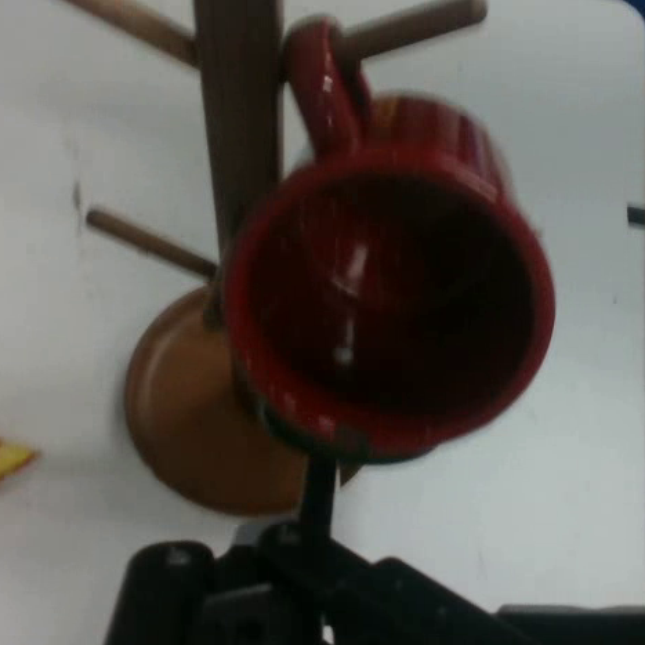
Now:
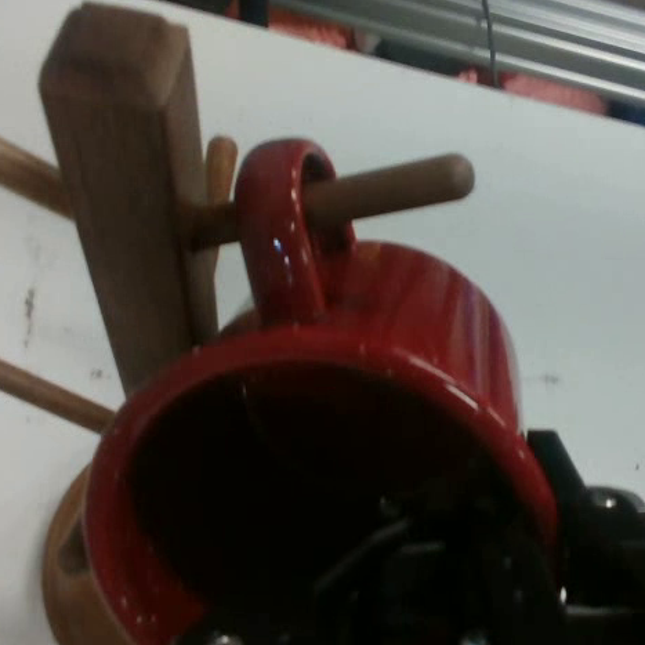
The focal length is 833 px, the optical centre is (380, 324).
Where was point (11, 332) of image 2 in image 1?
[64, 221]
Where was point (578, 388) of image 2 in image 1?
[562, 238]
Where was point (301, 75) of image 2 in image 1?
out of view
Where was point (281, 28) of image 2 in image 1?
out of view
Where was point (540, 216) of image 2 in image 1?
[521, 88]
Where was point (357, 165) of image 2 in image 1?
hidden
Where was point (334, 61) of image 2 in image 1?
out of view
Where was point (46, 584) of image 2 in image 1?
[130, 419]
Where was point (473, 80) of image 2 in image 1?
out of view
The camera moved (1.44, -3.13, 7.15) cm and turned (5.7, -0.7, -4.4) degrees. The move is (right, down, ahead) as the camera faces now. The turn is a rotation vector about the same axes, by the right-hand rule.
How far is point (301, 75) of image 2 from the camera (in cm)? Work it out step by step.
Match in image 1: out of view, so can't triangulate
Depth ≈ 60.9 cm
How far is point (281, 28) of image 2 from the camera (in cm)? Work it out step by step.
Match in image 1: out of view, so can't triangulate
Depth ≈ 94.3 cm
